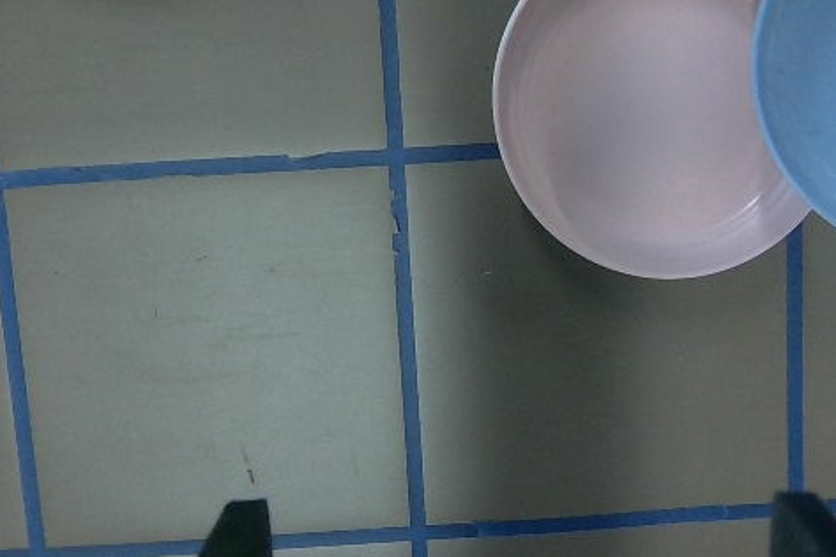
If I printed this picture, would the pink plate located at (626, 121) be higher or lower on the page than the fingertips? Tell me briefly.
The pink plate located at (626, 121) is higher in the picture.
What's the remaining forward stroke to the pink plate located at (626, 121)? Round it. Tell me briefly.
About 34 cm along the axis.
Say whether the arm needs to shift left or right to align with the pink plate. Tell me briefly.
My answer: right.
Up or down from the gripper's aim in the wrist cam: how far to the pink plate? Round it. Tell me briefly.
Looks like 8 cm up.
